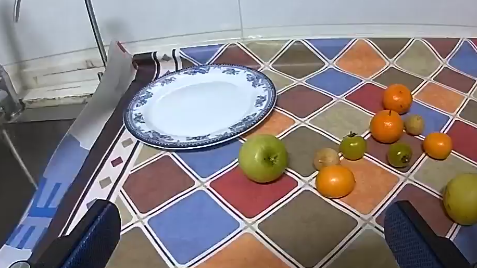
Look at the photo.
For horizontal centring in the image, the yellow-green fruit seen at (468, 195) has to move to the left.
Since the yellow-green fruit seen at (468, 195) won't move, the green apple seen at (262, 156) must go to the right in the image to meet it.
compared to the blue-and-white plate seen at (199, 106), the yellow-green fruit seen at (468, 195) is more to the right in this shot.
The answer for where the blue-and-white plate seen at (199, 106) is vertically in the image relative to the yellow-green fruit seen at (468, 195) is up.
the depth move for the blue-and-white plate seen at (199, 106) to reach the yellow-green fruit seen at (468, 195), relative to the camera, is closer
In image terms, the vertical direction the blue-and-white plate seen at (199, 106) must move to reach the green apple is down.
